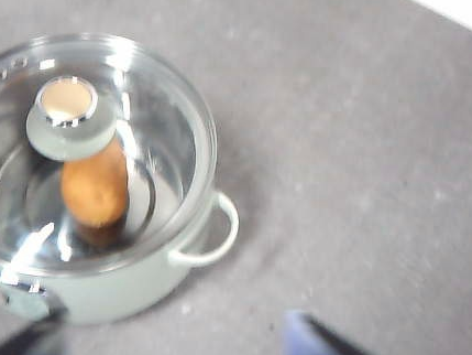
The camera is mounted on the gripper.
1. what side of the gripper is the orange-brown potato on, horizontally speaking, in this image?
Left.
2. In the picture, does the path from the orange-brown potato to the lid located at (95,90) go down or up?
Up.
3. Is the lid to the left of the tool center point of the end effector?
Yes.
